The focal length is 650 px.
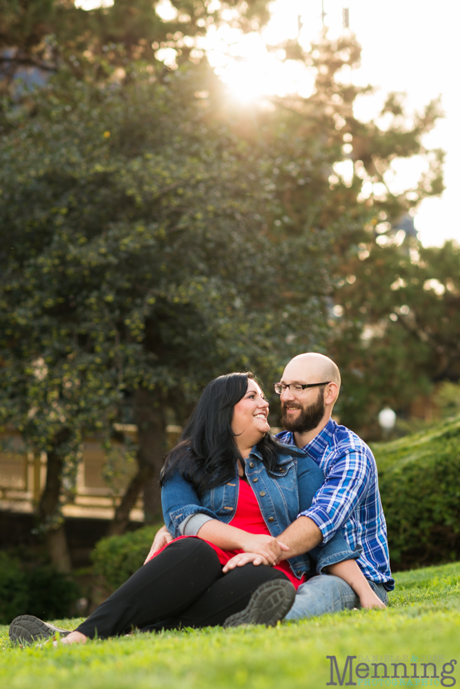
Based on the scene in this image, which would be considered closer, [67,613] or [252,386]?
[252,386]

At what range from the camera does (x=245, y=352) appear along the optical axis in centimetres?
713

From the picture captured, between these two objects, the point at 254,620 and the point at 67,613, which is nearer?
the point at 254,620

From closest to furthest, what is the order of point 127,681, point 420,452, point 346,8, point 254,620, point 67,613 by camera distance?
point 127,681, point 254,620, point 420,452, point 67,613, point 346,8

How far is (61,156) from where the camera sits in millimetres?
7152

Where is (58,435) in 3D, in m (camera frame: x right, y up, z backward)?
(-2.01, -1.07, -7.71)

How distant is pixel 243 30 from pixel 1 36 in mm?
3396

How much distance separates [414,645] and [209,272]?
6.41 metres

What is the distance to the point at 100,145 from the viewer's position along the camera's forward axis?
7.68 meters

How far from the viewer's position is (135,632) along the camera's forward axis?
291 centimetres

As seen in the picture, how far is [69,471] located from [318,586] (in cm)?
454

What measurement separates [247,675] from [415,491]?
451cm

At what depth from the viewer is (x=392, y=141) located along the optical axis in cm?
1109

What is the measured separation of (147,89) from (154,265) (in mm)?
2194

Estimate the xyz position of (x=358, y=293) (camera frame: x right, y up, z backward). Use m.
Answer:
(2.22, 0.87, -11.30)

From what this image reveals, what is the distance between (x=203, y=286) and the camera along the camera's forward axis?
7.07m

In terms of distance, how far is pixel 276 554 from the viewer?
10.0 feet

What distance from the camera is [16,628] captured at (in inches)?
124

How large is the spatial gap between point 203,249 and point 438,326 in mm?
6773

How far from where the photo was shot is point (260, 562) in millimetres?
2982

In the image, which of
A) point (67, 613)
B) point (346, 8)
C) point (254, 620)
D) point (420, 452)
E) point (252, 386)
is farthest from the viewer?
point (346, 8)

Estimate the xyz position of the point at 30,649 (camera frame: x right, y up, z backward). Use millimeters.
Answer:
(-867, -1327, -2848)

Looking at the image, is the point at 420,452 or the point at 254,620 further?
the point at 420,452
